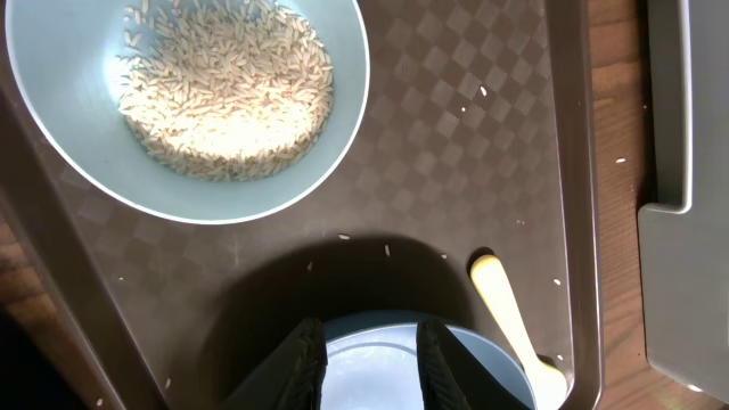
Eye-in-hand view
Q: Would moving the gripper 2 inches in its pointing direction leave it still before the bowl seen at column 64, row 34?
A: yes
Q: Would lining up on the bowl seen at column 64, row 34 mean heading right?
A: no
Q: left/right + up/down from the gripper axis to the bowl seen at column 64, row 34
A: left: 4.3 inches; up: 2.7 inches
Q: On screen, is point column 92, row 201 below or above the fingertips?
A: above
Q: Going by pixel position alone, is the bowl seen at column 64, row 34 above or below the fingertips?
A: above
